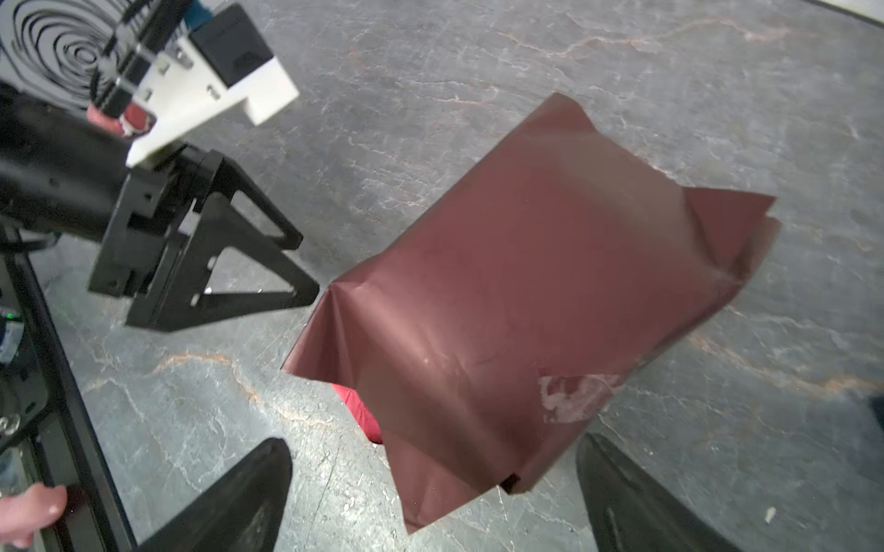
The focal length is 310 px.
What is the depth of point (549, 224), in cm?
16.9
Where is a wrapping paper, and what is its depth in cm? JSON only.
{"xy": [486, 332], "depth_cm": 15.4}
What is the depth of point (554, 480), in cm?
20.0
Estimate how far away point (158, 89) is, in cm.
15.3
